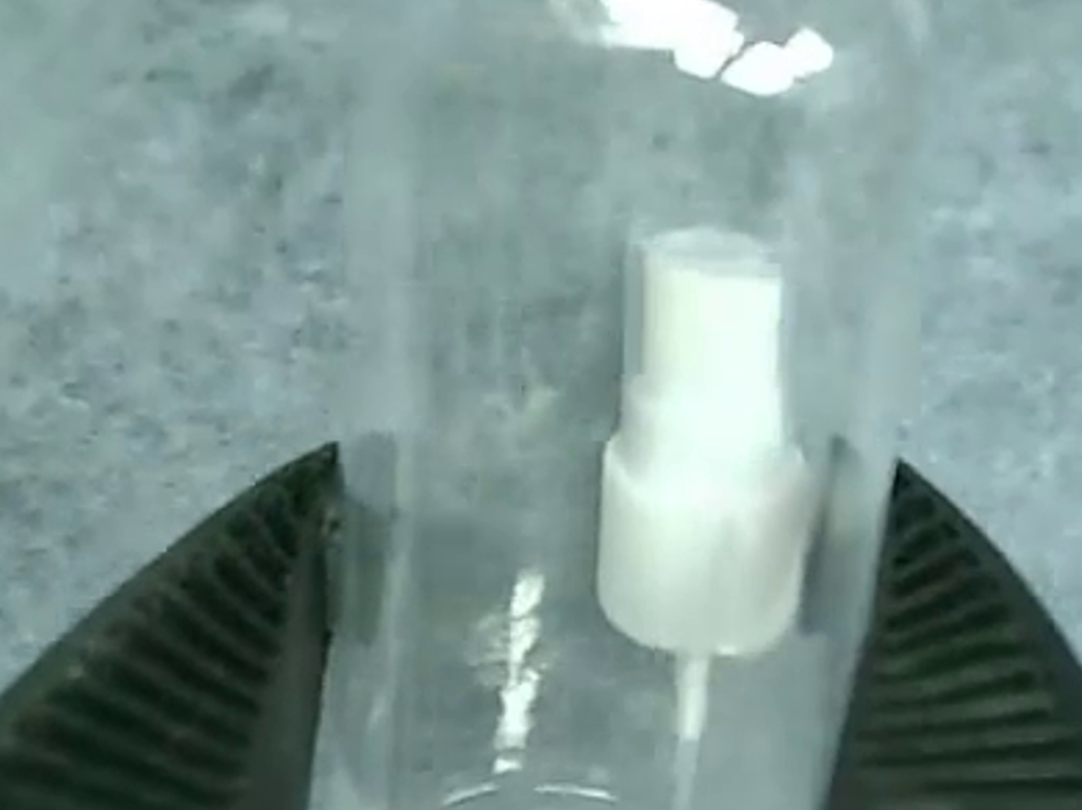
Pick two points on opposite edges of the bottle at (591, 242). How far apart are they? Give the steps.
Physical span ≈ 5.6 cm
Opposite edges: (351, 231), (908, 257)
Span in pixels = √((908 − 351)² + (257 − 231)²) = 558 px
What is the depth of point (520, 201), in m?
0.12
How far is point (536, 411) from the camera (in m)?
0.12
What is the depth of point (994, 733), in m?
0.09
